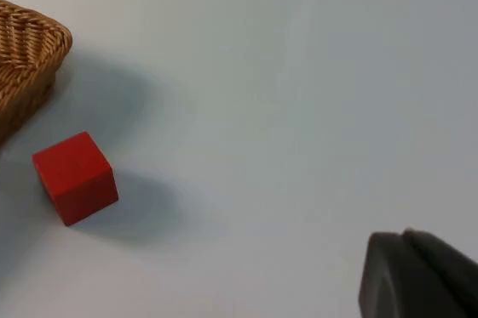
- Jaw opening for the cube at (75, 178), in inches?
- 2.1 in, roughly.
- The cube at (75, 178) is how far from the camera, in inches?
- Close to 16.2 in.
